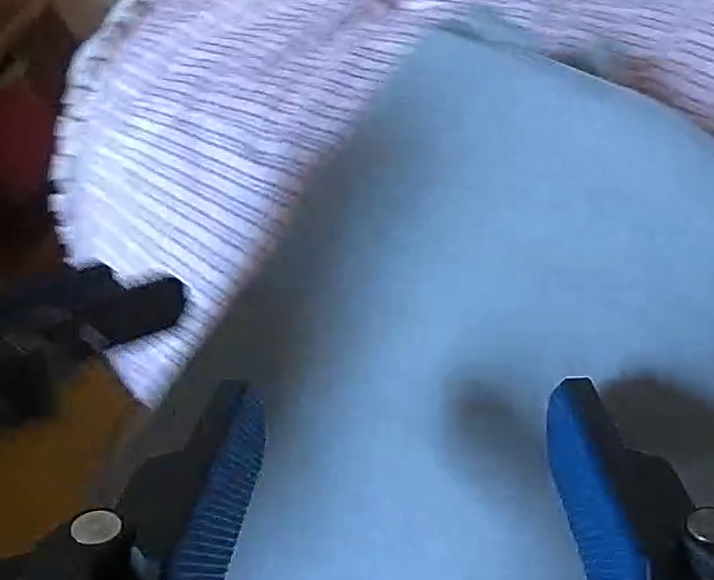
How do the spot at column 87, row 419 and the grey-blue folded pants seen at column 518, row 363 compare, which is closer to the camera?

grey-blue folded pants seen at column 518, row 363

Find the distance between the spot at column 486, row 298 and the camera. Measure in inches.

6.5

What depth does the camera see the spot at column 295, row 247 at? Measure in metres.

0.210

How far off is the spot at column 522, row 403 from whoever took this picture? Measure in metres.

0.149

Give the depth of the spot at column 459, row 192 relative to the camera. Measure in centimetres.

18.4

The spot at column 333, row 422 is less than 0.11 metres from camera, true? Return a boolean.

False

